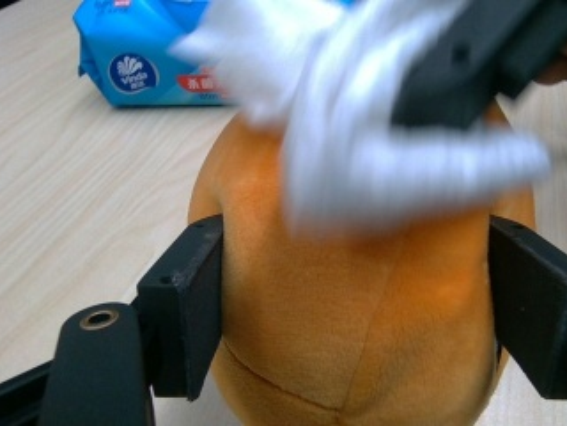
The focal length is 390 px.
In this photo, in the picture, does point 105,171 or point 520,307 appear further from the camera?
point 105,171

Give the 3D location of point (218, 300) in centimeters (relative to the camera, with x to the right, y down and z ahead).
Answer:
(-1.4, 1.9, 8.4)

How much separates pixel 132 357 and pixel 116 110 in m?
0.295

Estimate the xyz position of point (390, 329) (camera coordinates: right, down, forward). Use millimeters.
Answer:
(20, 22, 70)

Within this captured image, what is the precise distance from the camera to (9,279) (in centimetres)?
21.5

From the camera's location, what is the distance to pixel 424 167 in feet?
0.209

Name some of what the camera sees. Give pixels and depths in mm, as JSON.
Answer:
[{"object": "soft orange plush toy", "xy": [351, 293], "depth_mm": 72}]

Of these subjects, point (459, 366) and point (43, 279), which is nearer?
point (459, 366)

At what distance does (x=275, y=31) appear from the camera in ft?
0.282

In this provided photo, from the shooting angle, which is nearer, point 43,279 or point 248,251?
point 248,251

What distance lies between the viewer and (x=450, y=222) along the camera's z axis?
0.072m

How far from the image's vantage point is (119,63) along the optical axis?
27.9 cm

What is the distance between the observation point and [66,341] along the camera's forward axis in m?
0.061

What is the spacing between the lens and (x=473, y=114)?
0.214 feet

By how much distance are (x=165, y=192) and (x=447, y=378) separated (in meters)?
0.210

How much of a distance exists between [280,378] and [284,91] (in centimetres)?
6.1

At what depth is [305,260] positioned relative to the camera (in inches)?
2.94

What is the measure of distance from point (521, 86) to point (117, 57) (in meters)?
0.277
